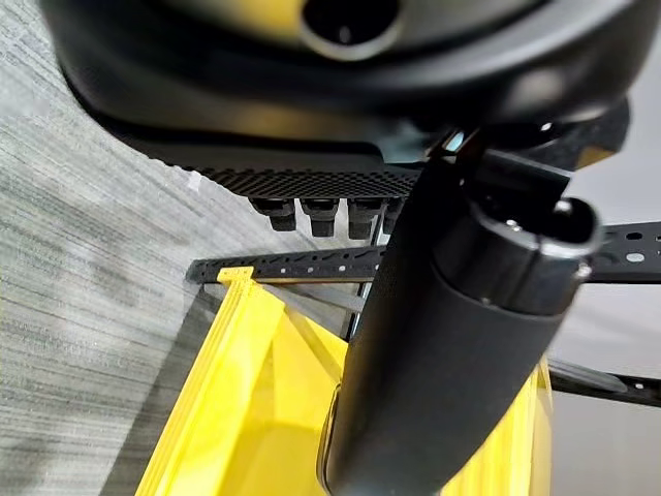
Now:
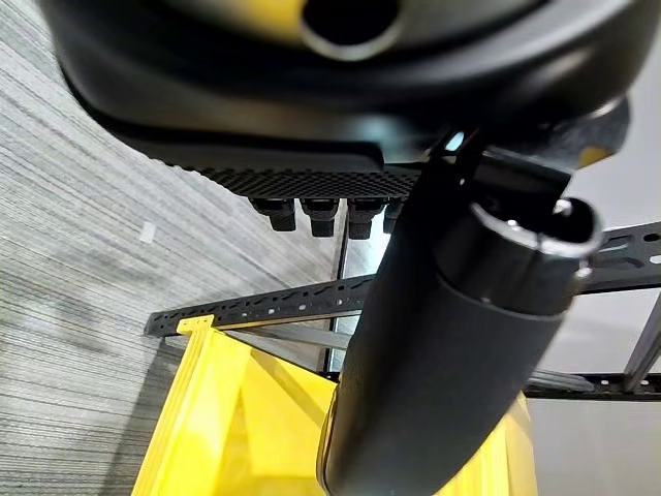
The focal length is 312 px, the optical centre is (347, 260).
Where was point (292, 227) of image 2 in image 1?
on the gripper
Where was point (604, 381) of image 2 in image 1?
[639, 385]
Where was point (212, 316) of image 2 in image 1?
[252, 268]
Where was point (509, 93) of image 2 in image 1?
on the gripper
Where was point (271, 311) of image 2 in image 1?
[310, 269]
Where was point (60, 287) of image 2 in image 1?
[113, 224]
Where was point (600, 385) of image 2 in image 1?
[634, 388]
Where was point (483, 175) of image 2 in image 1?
on the gripper
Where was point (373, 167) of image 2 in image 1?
on the gripper
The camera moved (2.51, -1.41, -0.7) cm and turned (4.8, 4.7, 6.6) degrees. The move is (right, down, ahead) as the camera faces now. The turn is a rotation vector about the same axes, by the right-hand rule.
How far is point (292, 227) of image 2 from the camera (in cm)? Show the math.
Match in image 1: it moves with the camera, so can't triangulate
Depth by eye: about 20.7 cm
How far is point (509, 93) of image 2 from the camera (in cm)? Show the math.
Match in image 1: it moves with the camera, so can't triangulate
Depth by eye: about 5.0 cm
